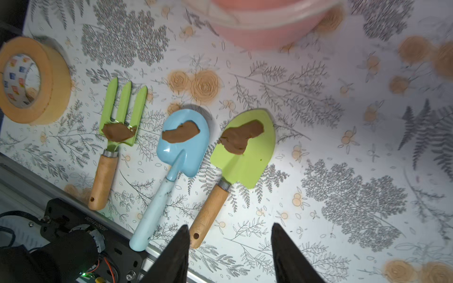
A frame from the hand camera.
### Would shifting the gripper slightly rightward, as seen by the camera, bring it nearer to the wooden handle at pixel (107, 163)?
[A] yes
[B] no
[B] no

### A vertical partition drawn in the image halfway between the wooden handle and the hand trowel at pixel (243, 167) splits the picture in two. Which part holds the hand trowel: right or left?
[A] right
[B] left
[A] right

